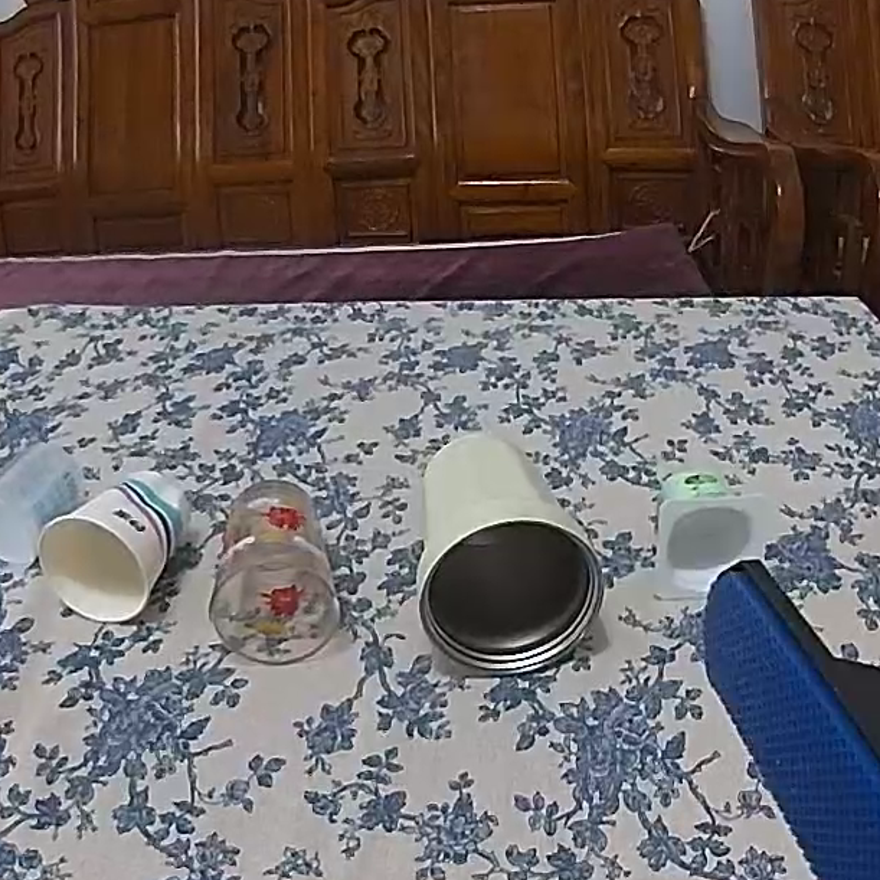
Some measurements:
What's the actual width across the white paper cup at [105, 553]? 6.2 cm
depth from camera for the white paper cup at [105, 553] 47.5 cm
